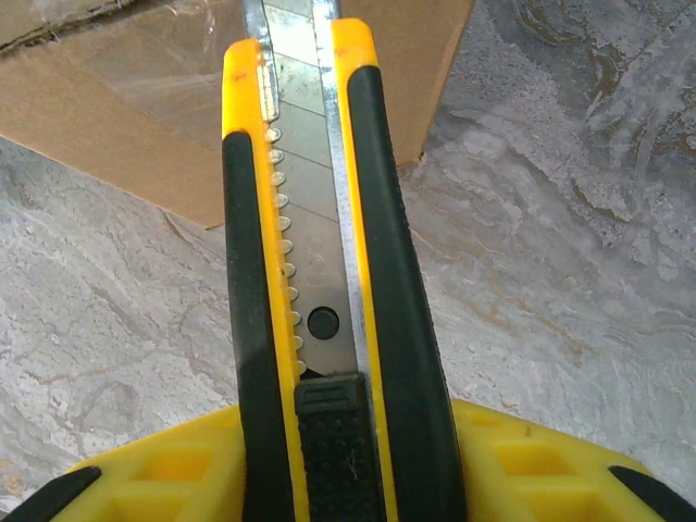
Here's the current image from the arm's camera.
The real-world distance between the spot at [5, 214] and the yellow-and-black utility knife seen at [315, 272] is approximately 27.0 centimetres.
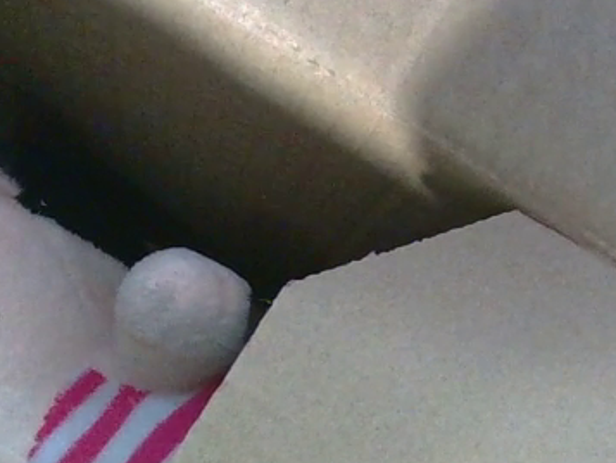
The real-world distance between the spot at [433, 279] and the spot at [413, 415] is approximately 2.2 centimetres.
